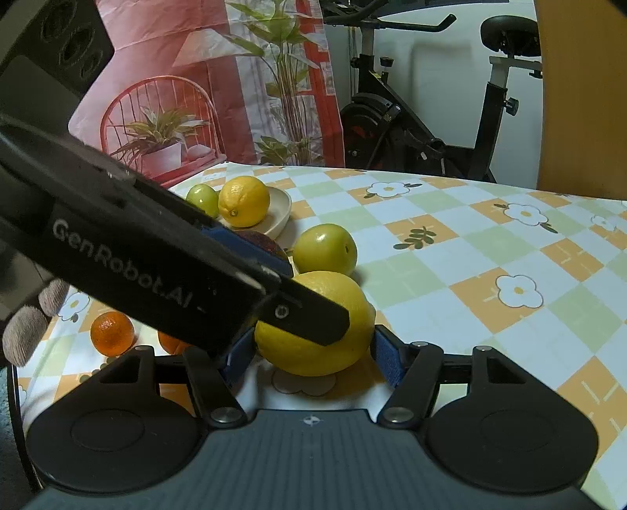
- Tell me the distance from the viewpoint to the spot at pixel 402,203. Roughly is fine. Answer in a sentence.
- From the lens, the spot at pixel 402,203 is about 32 cm away.
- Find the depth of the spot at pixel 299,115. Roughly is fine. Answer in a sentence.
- The range from the camera to the spot at pixel 299,115 is 101 cm.
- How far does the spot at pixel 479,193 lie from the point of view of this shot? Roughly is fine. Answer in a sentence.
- The camera is separated from the spot at pixel 479,193 by 31 cm.
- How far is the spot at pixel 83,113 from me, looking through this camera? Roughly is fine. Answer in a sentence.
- Seen from the camera, the spot at pixel 83,113 lies at a depth of 60 cm.
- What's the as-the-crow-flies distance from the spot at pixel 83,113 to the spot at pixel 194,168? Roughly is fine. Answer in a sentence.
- A straight line from the spot at pixel 83,113 to the spot at pixel 194,168 would be 45 cm long.
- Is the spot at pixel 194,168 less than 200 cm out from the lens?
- yes
